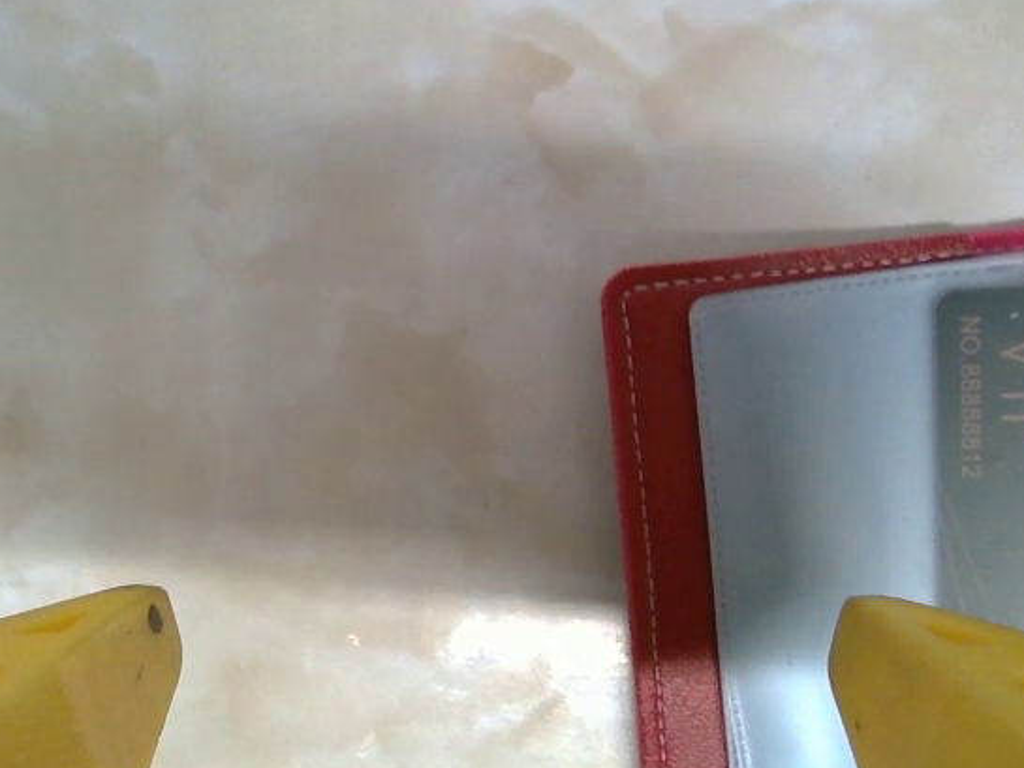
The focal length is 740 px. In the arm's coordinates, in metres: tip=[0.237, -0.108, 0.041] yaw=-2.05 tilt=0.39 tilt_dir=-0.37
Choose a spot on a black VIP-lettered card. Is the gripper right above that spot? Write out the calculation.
Black VIP-lettered card: at (1023, 352)
Where the gripper would land: (512, 548)
Offset right in the image: about 0.080 m
Offset up in the image: about 0.035 m
Image right, in the arm's axes = (cos(yaw), sin(yaw)) = (cos(-2.05), sin(-2.05)) = (-0.461, -0.887)
Image up, in the arm's axes = (-sin(yaw), cos(yaw)) = (0.887, -0.461)
Move = offset right * image right + offset up * image up = 0.080 * (-0.461, -0.887) + 0.035 * (0.887, -0.461) = (-0.006, -0.087) m
Target = tip + move = (0.237, -0.108) + (-0.006, -0.087) = (0.231, -0.195) m
Length of the move = sqrt((-0.006)^2 + (-0.087)^2) = 0.087 m
Lined up (within 0.02 m)? 0.087 >= 0.02, so no
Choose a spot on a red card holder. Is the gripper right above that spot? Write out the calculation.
Red card holder: at (651, 297)
Where the gripper would land: (512, 548)
Offset right in the image: about 0.022 m
Offset up in the image: about 0.043 m
Image right, in the arm's axes = (cos(yaw), sin(yaw)) = (cos(-2.05), sin(-2.05)) = (-0.461, -0.887)
Image up, in the arm's axes = (-sin(yaw), cos(yaw)) = (0.887, -0.461)
Move = offset right * image right + offset up * image up = 0.022 * (-0.461, -0.887) + 0.043 * (0.887, -0.461) = (0.028, -0.039) m
Target = tip + move = (0.237, -0.108) + (0.028, -0.039) = (0.265, -0.147) m
Length of the move = sqrt(0.028^2 + (-0.039)^2) = 0.048 m
Lined up (within 0.02 m)? 0.048 >= 0.02, so no
